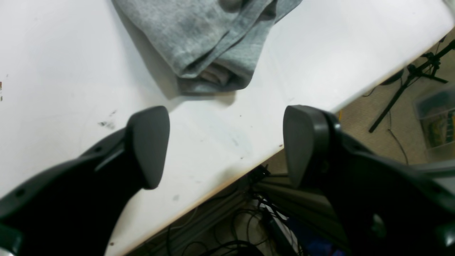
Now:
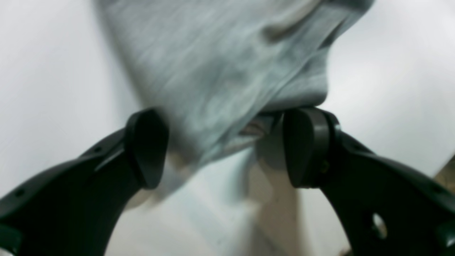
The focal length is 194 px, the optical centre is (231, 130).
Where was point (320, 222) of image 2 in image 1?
[264, 138]
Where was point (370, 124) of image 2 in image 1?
[301, 80]
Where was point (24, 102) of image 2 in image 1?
[69, 66]
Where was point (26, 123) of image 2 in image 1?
[71, 79]
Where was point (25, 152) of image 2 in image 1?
[70, 97]
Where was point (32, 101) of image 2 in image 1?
[74, 65]
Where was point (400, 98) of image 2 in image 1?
[322, 64]
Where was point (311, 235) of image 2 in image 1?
[258, 145]
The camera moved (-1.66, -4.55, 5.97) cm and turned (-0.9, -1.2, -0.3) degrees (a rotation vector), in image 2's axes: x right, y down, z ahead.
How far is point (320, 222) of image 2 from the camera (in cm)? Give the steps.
In image 1: (264, 138)
Lens distortion: small
Without the rotation = (264, 138) rotated by (0.9, 1.2, 0.3) degrees = (268, 135)
Disparity in y = 135 - 222 = -87 px
Pixels from centre = 135 - 130 = 5 px
Depth = (focal length × move down - pixels from centre × move ahead) / disparity = (194 × (-4.55) - 5 × 5.97) / (-87) = (-882.7 - 29.85) / (-87) = -912.55 / (-87) = 10.5 cm
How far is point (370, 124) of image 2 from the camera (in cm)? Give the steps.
In image 1: (301, 80)
Lens distortion: small
Without the rotation = (301, 80) rotated by (0.9, 1.2, 0.3) degrees = (306, 77)
Disparity in x = 306 - 370 = -64 px
Pixels from centre = 306 - 231 = 75 px
Depth = (focal length × move right - pixels from centre × move ahead) / disparity = (194 × (-1.66) - 75 × 5.97) / (-64) = (-322.04 - 447.75) / (-64) = -769.79 / (-64) = 12.0 cm
